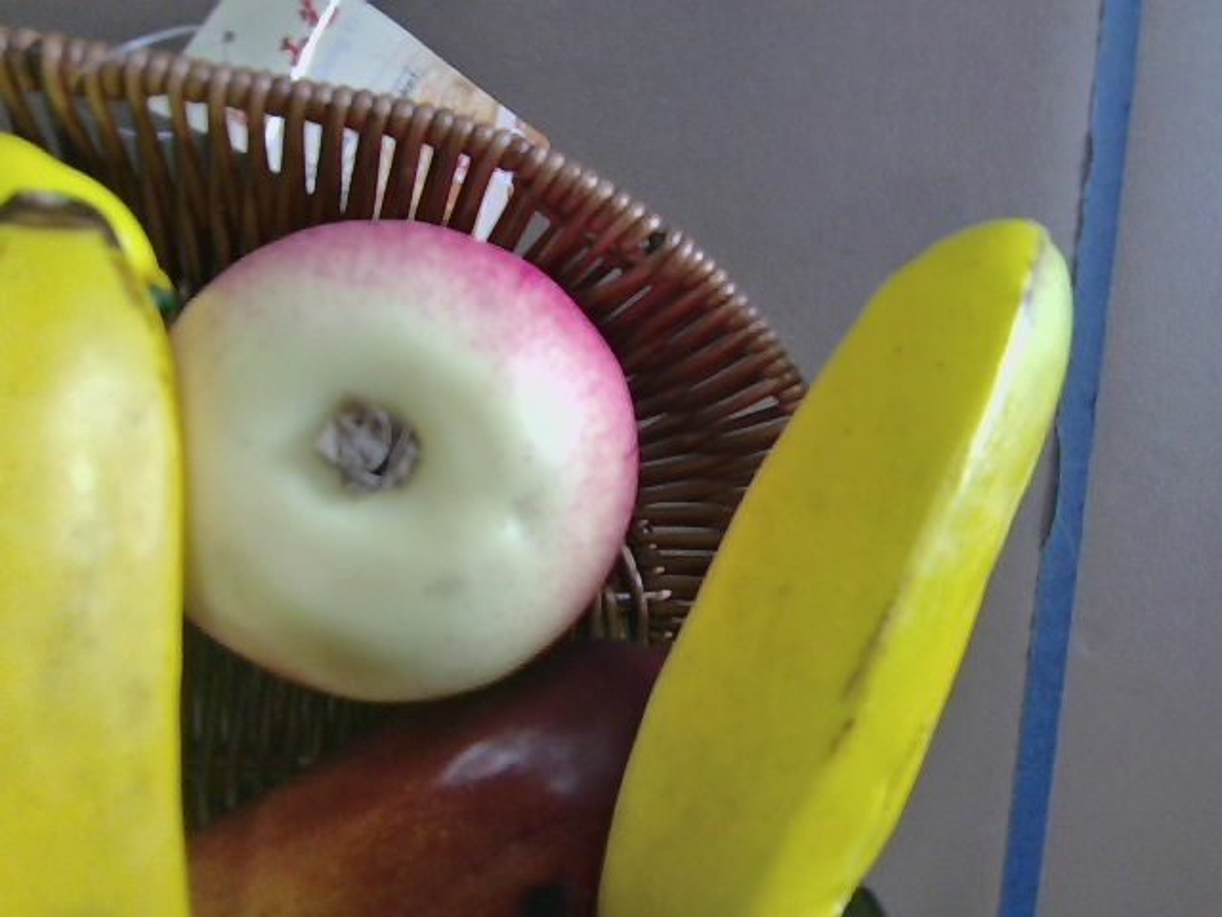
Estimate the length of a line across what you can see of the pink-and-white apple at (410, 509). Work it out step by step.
Actual size ≈ 7.2 cm
Edges: (394, 223), (421, 698)
Apparent size = √((421 − 394)² + (698 − 223)²) = 476 px
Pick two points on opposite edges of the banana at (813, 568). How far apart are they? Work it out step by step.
Actual size ≈ 3.1 cm
Edges: (727, 535), (971, 629)
Apparent size = √((971 − 727)² + (629 − 535)²) = 261 px
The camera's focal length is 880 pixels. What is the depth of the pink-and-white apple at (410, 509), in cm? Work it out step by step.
Depth = focal length × actual size ÷ apparent size = 880 × 7.2 ÷ 476 = 13.3 cm
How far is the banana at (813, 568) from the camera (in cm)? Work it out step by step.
Depth = focal length × actual size ÷ apparent size = 880 × 3.1 ÷ 261 = 10.5 cm
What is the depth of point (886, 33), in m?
0.206
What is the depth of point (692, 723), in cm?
10.7
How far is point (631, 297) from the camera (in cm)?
16.8
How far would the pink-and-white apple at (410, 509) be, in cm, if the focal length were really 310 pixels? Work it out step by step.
Depth = focal length × actual size ÷ apparent size = 310 × 7.2 ÷ 476 = 4.7 cm
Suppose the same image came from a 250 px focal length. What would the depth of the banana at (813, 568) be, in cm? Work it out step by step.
Depth = focal length × actual size ÷ apparent size = 250 × 3.1 ÷ 261 = 3.0 cm
